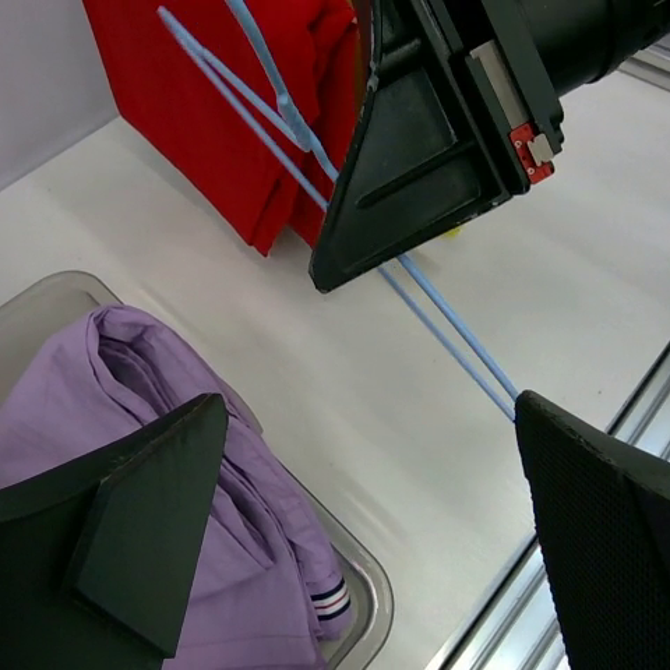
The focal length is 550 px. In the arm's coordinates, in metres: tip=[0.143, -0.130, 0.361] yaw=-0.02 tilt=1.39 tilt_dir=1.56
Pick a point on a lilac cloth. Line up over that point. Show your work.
Lilac cloth: at (110, 373)
Going straight down, the gripper lands at: (381, 569)
Offset right in the picture ≈ -0.166 m
Offset up in the picture ≈ 0.089 m
Picture right, in the arm's axes = (cos(yaw), sin(yaw)) = (cos(-0.02), sin(-0.02)) = (1.000, -0.020)
Picture up, in the arm's axes = (-sin(yaw), cos(yaw)) = (0.020, 1.000)
Move = offset right × picture right + offset up × picture up = -0.166 × (1.000, -0.020) + 0.089 × (0.020, 1.000) = (-0.164, 0.092) m
Goal = tip + move = (0.143, -0.130) + (-0.164, 0.092) = (-0.021, -0.038) m
Distance to move = √((-0.164)² + 0.092²) = 0.188 m
Lined up before moving (within 0.02 m)? 0.188 ≥ 0.02, so no
